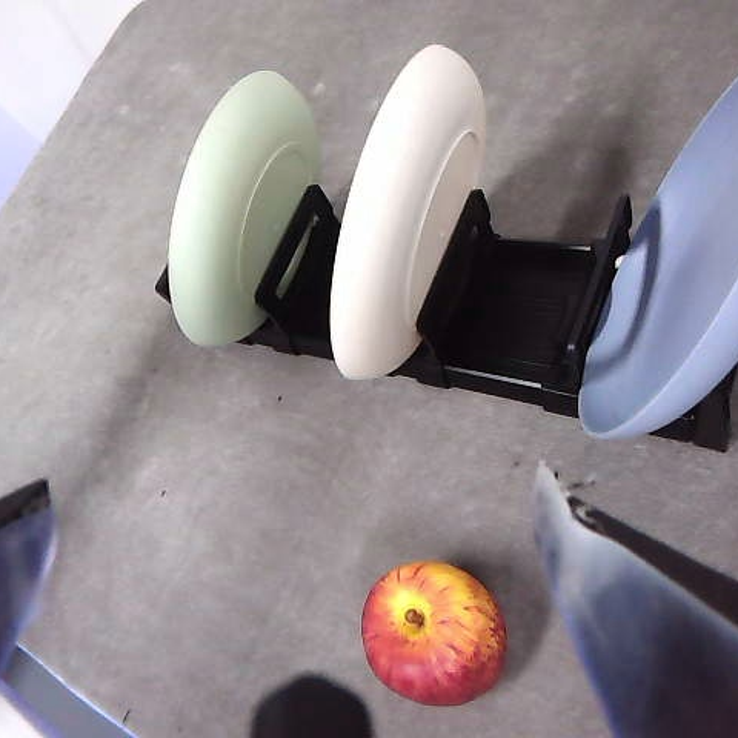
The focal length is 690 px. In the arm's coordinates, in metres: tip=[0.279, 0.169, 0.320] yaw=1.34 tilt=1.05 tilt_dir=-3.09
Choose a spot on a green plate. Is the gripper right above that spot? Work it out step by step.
Green plate: pixel (245, 208)
Spot straight below the gripper: (556, 727)
Error right in the image ≈ -0.112 m
Error up in the image ≈ 0.285 m
Image right, in the arm's axes = (cos(yaw), sin(yaw)) = (cos(1.34), sin(1.34)) = (0.229, 0.973)
Image up, in the arm's axes = (-sin(yaw), cos(yaw)) = (-0.973, 0.229)
Move = error right × image right + error up × image up = -0.112 × (0.229, 0.973) + 0.285 × (-0.973, 0.229) = (-0.303, -0.044) m
New position = tip + move = (0.279, 0.169) + (-0.303, -0.044) = (-0.024, 0.125) m
Distance to move = √((-0.303)² + (-0.044)²) = 0.306 m
Lined up (within 0.02 m)? 0.306 ≥ 0.02, so no
